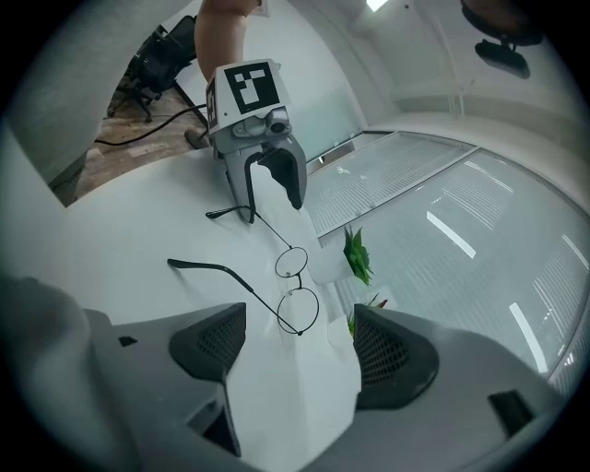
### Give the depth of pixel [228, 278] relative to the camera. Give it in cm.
About 12.4cm

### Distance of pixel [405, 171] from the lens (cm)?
About 79.2cm

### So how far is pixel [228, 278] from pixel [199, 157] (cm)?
About 18.0cm

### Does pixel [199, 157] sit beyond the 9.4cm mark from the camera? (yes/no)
Yes

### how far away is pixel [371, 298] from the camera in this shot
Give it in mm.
About 462mm

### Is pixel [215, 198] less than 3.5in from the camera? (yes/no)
No

